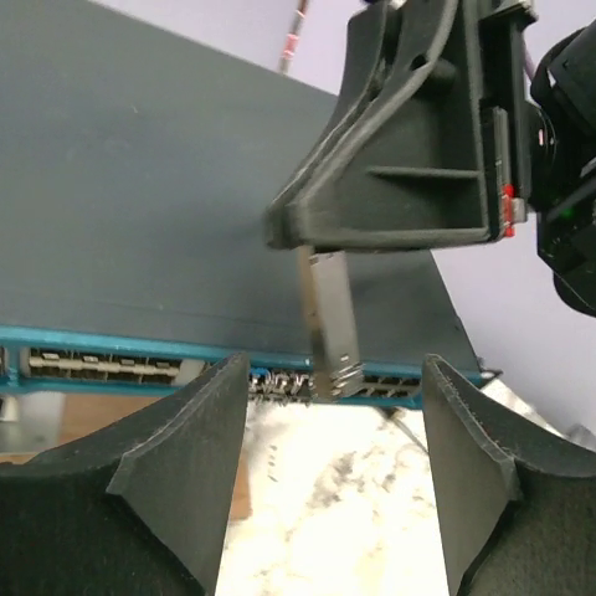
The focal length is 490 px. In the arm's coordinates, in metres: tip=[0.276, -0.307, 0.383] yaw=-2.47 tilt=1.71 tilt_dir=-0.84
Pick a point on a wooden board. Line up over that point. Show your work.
Wooden board: pixel (86, 412)
Spot straight below the gripper: (334, 365)
Error right in the picture ≈ -0.129 m
Error up in the picture ≈ 0.177 m, after correcting for the viewing angle (in raw pixels, the point is below the landing spot)
Picture right, in the arm's axes = (cos(yaw), sin(yaw)) = (cos(-2.47), sin(-2.47)) = (-0.783, -0.622)
Picture up, in the arm's axes = (-sin(yaw), cos(yaw)) = (0.622, -0.783)
Move = error right · picture right + error up · picture up = -0.129 · (-0.783, -0.622) + 0.177 · (0.622, -0.783) = (0.211, -0.058) m
Target = tip + move = (0.276, -0.307) + (0.211, -0.058) = (0.487, -0.365) m
Distance to move = √(0.211² + (-0.058)²) = 0.219 m
Lined up to begin with (within 0.02 m)? 0.219 ≥ 0.02, so no
